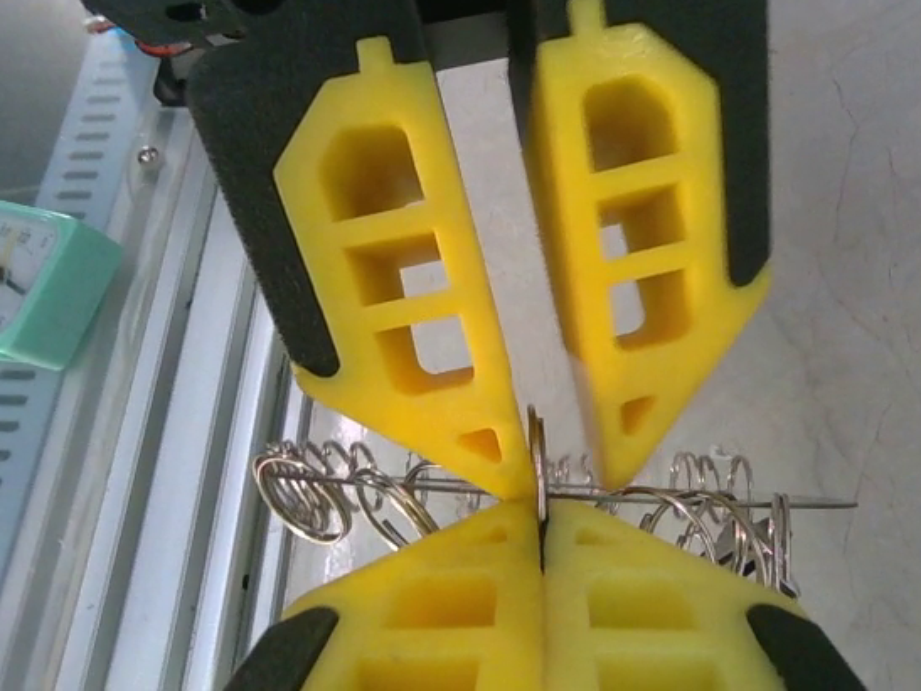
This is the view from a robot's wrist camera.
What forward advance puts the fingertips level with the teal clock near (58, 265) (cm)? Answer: 17.2cm.
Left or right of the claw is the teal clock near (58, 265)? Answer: Left.
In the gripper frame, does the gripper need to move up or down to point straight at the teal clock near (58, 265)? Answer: Down.
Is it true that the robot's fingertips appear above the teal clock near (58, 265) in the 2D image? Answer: No.
